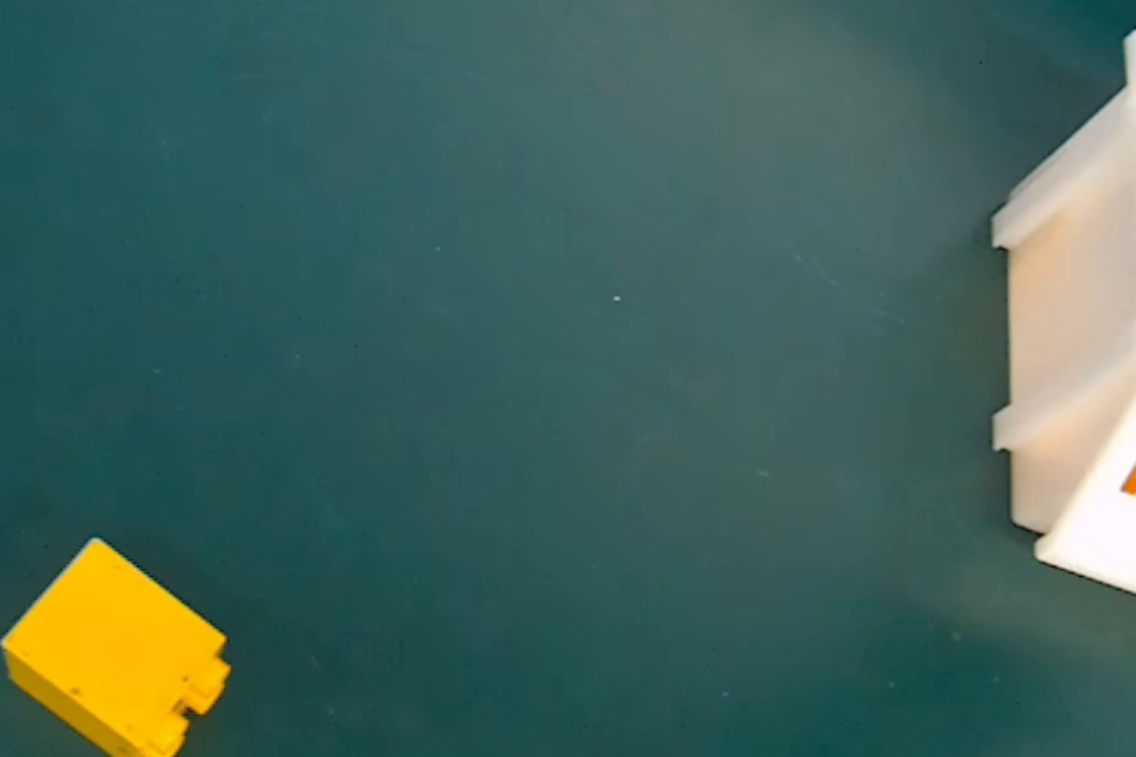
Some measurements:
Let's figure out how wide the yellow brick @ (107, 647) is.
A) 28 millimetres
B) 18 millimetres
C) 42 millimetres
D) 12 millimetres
C
